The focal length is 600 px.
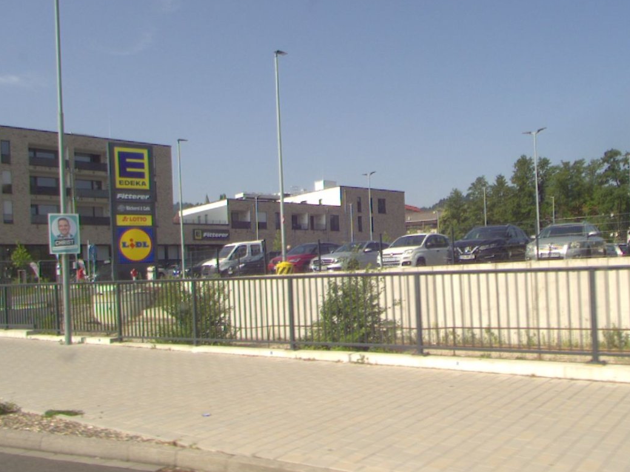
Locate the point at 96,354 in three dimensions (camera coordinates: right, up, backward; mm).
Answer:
(-4004, -2119, -11319)

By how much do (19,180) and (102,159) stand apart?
10.7 metres

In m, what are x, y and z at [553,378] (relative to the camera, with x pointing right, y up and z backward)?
(2.90, -1.67, -6.94)

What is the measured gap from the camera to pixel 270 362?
30.9 ft

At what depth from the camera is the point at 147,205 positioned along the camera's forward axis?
36360 mm

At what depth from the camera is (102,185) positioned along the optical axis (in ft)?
248

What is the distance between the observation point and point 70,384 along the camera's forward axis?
27.3 feet

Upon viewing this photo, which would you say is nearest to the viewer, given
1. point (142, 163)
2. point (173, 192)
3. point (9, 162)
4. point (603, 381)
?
point (603, 381)

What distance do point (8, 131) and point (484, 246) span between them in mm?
63286

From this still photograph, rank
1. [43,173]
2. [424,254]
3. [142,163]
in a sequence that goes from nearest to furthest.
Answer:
[424,254] < [142,163] < [43,173]

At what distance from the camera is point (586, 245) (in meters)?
15.0

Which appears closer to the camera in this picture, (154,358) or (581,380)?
(581,380)

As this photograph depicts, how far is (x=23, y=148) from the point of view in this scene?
68319 millimetres

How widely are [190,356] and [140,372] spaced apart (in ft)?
4.95

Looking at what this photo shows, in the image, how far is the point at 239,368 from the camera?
8989mm

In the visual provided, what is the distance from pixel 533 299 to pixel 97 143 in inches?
2617

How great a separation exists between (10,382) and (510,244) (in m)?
12.4

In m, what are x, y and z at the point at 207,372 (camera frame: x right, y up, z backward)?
(-1.53, -1.91, -8.73)

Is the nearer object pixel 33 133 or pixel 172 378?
pixel 172 378

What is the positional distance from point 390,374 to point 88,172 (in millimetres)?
70448

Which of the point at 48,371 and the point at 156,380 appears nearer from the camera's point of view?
the point at 156,380

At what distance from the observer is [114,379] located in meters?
8.53

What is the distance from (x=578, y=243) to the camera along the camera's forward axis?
15.3 metres
